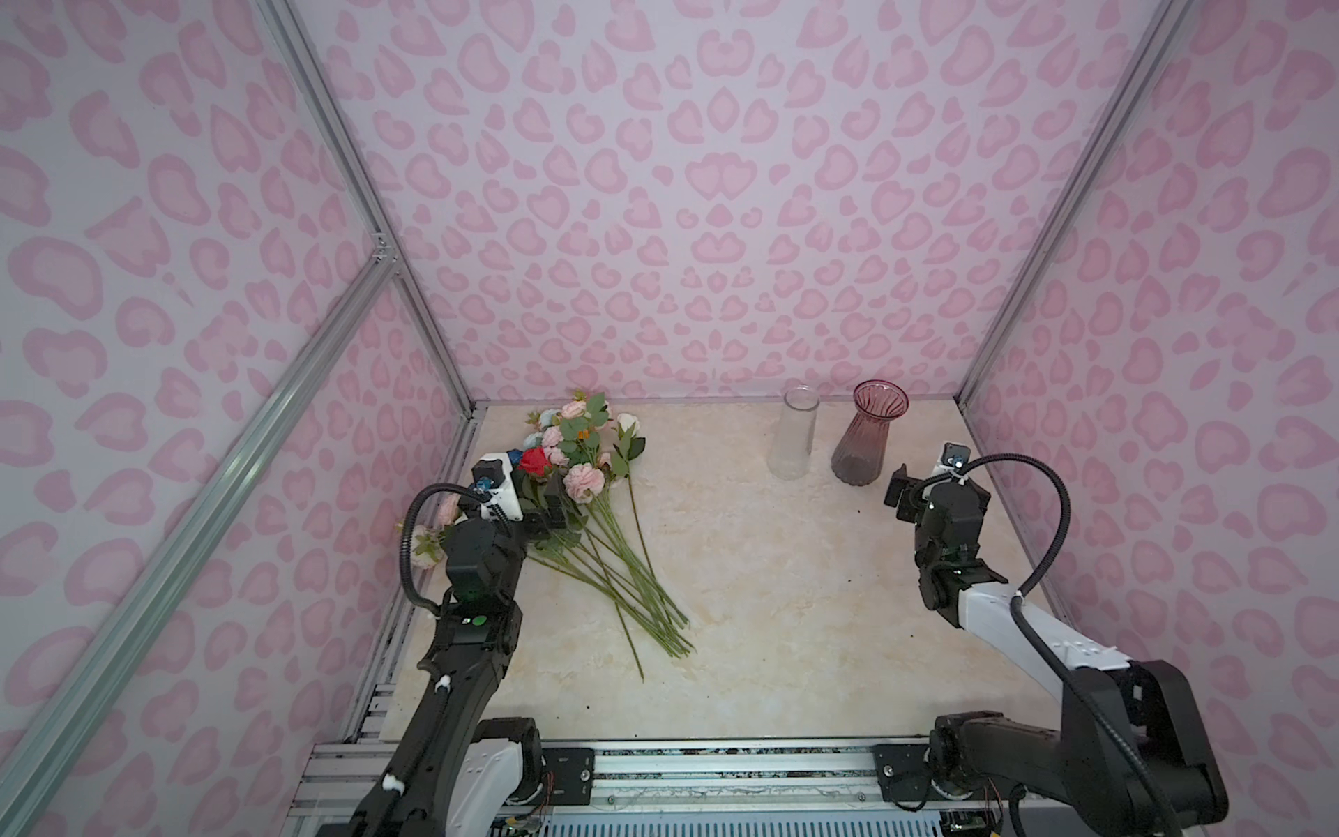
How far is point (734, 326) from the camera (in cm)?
111.9
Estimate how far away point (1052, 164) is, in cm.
87.1
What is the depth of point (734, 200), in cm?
92.4
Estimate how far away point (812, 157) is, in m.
0.870
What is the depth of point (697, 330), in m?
1.126
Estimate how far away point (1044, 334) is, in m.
1.000
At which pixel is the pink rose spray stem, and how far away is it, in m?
(595, 549), 0.967 m
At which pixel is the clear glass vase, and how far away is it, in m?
(789, 455), 1.091 m
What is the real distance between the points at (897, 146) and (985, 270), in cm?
32.5
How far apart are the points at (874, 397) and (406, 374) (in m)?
0.917
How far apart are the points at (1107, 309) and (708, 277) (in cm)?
68.1
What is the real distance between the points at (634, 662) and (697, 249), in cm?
74.8
